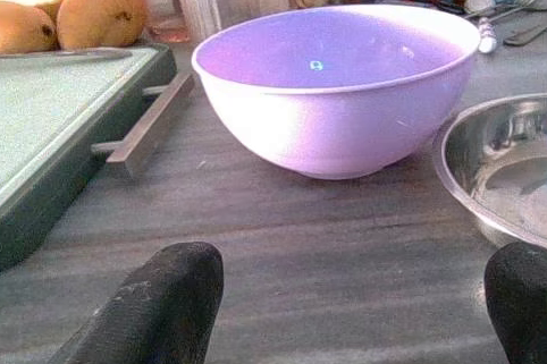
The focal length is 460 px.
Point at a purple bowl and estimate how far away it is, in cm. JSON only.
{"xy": [331, 92], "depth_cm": 17.0}
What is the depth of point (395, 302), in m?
0.169
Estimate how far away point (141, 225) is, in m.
0.220
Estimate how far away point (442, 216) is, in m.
0.207
